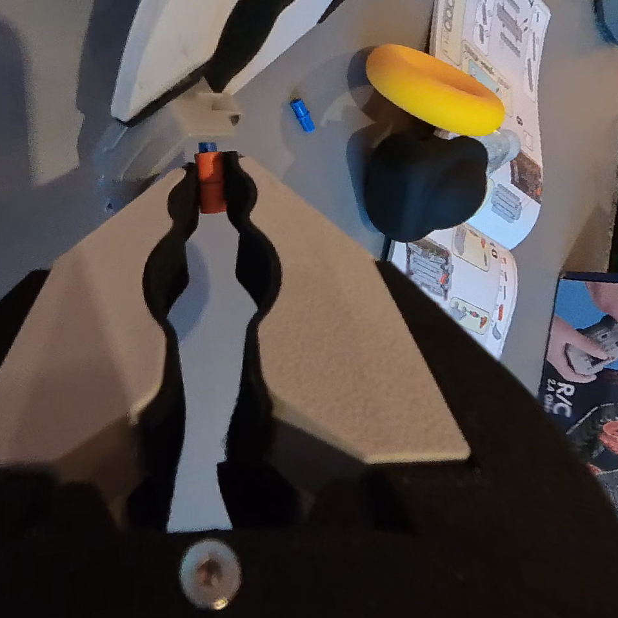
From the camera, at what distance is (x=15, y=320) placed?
0.079 m

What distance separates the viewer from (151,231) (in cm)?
10.0

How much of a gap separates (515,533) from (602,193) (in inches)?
18.87

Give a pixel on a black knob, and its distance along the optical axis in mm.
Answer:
(424,186), 228 mm

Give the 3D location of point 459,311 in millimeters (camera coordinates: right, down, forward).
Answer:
(80, -4, 322)

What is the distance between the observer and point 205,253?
201 mm

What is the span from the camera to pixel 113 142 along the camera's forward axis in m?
0.123

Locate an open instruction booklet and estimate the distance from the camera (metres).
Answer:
(491, 21), 0.327 metres

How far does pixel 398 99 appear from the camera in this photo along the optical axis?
22.5 cm

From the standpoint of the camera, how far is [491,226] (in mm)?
339

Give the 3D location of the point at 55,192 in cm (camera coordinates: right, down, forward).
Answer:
(-8.4, -3.8, 15.5)

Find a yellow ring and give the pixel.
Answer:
(434, 89)

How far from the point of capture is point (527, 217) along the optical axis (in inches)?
13.90

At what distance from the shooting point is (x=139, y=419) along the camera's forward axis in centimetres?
7.0
